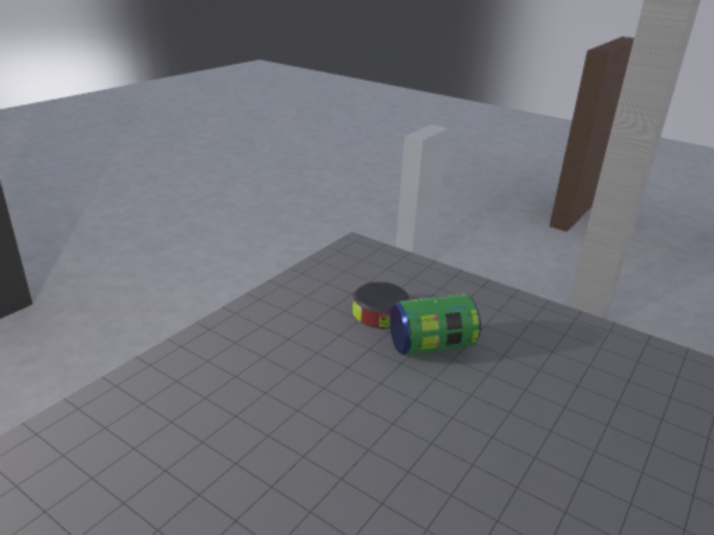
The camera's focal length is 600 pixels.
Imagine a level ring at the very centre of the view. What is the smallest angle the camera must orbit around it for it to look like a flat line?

29 degrees

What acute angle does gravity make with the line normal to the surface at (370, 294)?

0 degrees

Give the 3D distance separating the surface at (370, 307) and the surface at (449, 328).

12.9 cm

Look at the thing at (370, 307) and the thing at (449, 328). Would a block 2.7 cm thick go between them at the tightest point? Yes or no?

no

